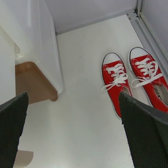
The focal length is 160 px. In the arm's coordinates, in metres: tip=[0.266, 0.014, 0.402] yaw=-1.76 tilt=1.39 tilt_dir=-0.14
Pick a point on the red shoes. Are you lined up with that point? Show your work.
Red shoes: at (116, 82)
Where the gripper would land if it went straight down: (104, 140)
Gap right in the picture ≈ 0.059 m
Gap up in the picture ≈ 0.158 m
Picture right, in the arm's axes = (cos(yaw), sin(yaw)) = (cos(-1.76), sin(-1.76)) = (-0.188, -0.982)
Picture up, in the arm's axes = (-sin(yaw), cos(yaw)) = (0.982, -0.188)
Move = gap right × picture right + gap up × picture up = 0.059 × (-0.188, -0.982) + 0.158 × (0.982, -0.188) = (0.144, -0.088) m
Target = tip + move = (0.266, 0.014) + (0.144, -0.088) = (0.410, -0.074) m
Distance to move = √(0.144² + (-0.088)²) = 0.169 m
Lined up (within 0.02 m)? 0.169 ≥ 0.02, so no
